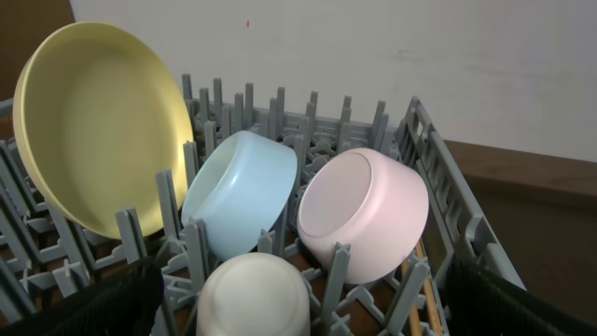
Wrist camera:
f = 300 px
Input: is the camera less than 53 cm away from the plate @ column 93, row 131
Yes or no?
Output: Yes.
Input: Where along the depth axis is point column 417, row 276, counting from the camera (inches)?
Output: The depth is 7.9 in.
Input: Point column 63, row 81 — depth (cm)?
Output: Roughly 22.5 cm from the viewpoint.
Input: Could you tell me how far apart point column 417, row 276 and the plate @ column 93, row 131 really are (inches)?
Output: I get 10.9 in.
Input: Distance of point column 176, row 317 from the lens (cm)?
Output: Looks like 23.9 cm.
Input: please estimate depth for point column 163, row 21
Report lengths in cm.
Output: Looks like 55.7 cm.
